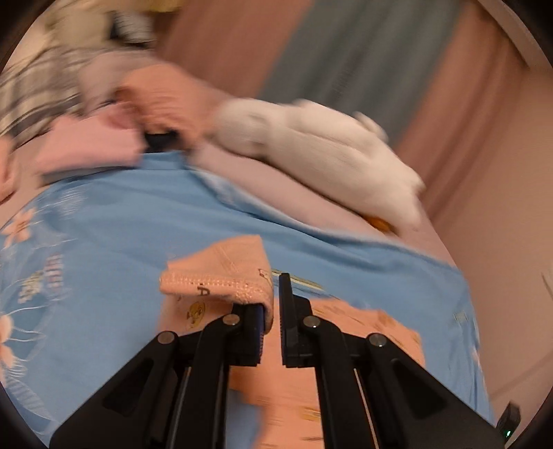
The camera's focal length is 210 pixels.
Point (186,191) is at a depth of 396 millimetres.
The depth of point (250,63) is 872 millimetres.
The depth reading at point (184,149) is 427 millimetres.
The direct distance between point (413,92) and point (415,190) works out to 827 millimetres.
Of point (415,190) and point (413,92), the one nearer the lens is point (415,190).
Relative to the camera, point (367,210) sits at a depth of 470 millimetres.
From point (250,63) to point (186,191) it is 928 millimetres.
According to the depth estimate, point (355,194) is 442 millimetres from the camera.
